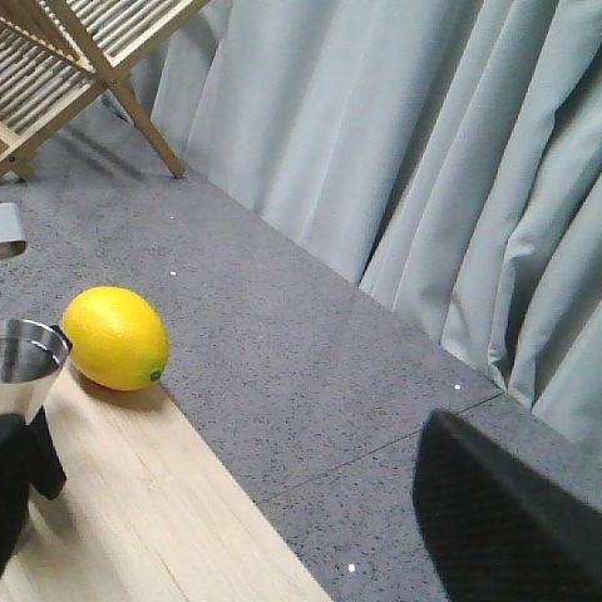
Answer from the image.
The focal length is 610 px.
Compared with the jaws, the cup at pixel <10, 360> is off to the left.
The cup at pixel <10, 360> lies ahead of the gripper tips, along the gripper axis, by 5.7 inches.
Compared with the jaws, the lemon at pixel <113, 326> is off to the left.
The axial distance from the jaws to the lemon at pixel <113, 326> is 10.6 inches.
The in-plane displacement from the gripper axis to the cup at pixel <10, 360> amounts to 3.8 inches left and 2.1 inches down.
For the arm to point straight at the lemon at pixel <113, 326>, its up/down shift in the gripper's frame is 3.7 inches down.
